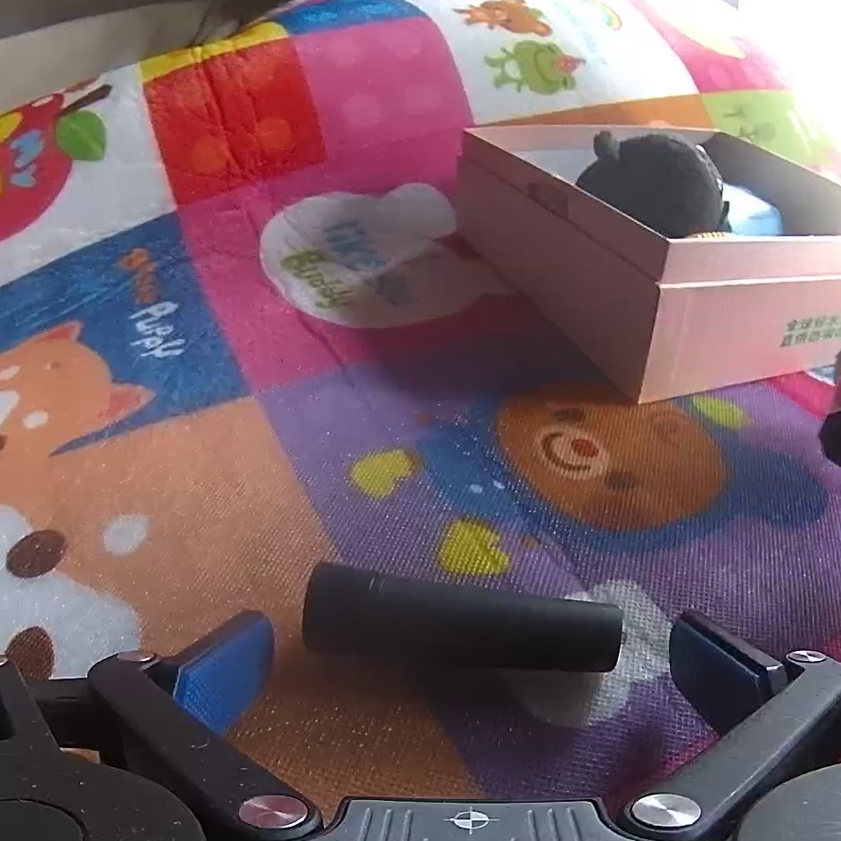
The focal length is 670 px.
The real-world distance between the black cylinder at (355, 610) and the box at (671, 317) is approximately 6.2 inches.
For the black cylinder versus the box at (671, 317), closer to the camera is the black cylinder.
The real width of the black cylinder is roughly 0.7 inches.
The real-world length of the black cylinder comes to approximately 2.9 inches.
